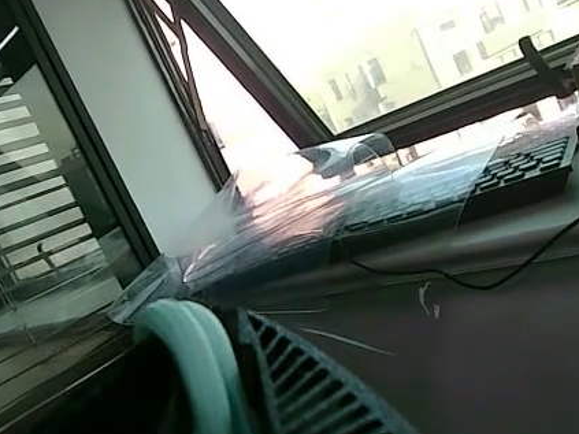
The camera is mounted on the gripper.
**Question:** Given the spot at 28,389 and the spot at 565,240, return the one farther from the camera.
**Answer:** The spot at 28,389.

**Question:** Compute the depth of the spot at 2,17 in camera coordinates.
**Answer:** ~70.2 cm.

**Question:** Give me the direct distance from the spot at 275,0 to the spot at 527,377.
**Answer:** ~59.9 cm.

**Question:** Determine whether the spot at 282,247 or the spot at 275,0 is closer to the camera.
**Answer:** The spot at 282,247.

